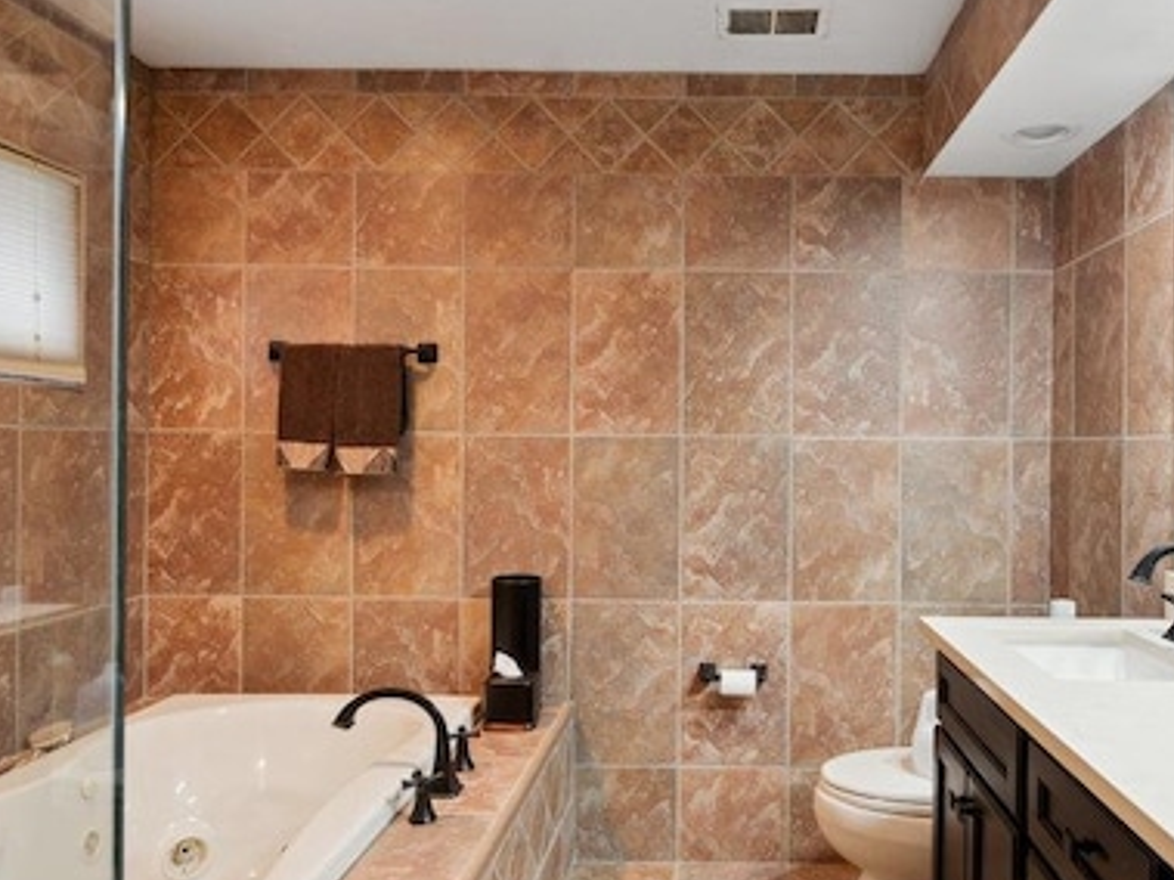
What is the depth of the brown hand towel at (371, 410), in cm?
282.2
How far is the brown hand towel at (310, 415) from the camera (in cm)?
282.8
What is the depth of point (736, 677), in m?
2.910
